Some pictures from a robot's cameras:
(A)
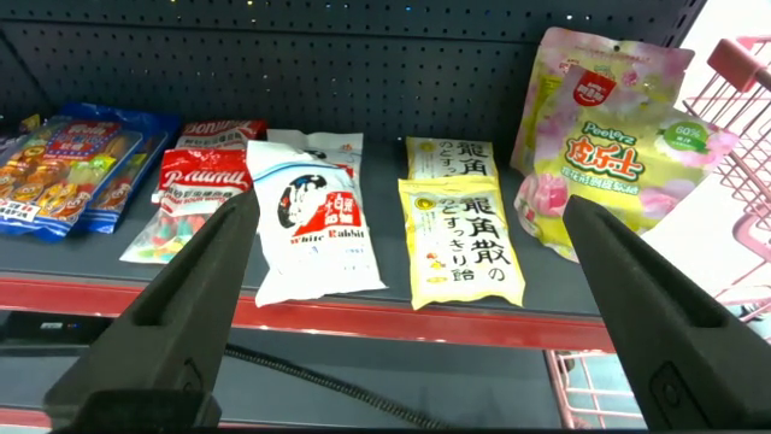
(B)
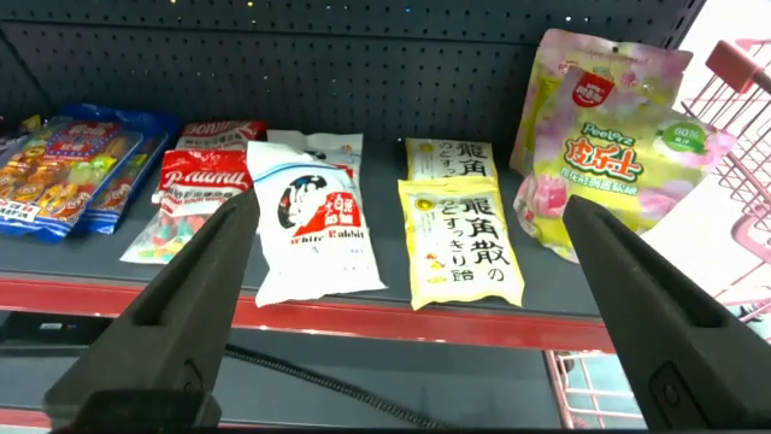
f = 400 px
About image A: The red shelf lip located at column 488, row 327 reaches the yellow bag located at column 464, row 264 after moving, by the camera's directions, 2.4 centimeters left, 6.7 centimeters up and 1.4 centimeters forward.
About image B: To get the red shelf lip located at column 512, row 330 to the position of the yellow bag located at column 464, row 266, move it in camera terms 5.2 centimeters left, 6.9 centimeters up and 0.8 centimeters forward.
